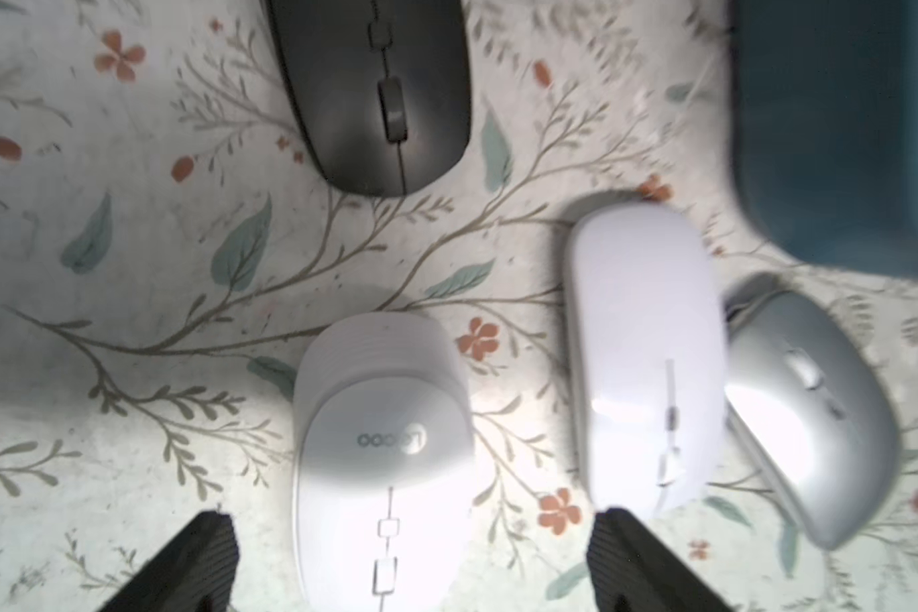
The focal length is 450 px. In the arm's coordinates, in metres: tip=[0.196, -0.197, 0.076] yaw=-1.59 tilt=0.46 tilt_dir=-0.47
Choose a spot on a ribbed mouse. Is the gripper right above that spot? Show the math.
Ribbed mouse: at (385, 468)
Spot straight below the gripper: (379, 456)
Offset right in the image ~ 0.002 m
Offset up in the image ~ -0.004 m
Image right, in the arm's axes = (cos(yaw), sin(yaw)) = (cos(-1.59), sin(-1.59)) = (-0.019, -1.000)
Image up, in the arm's axes = (-sin(yaw), cos(yaw)) = (1.000, -0.019)
Move = offset right * image right + offset up * image up = 0.002 * (-0.019, -1.000) + (-0.004) * (1.000, -0.019) = (-0.004, -0.002) m
Goal = tip + move = (0.196, -0.197) + (-0.004, -0.002) = (0.192, -0.199) m
Distance to move = sqrt((-0.004)**2 + (-0.002)**2) = 0.004 m
Lined up (within 0.02 m)? 0.004 < 0.02, so yes
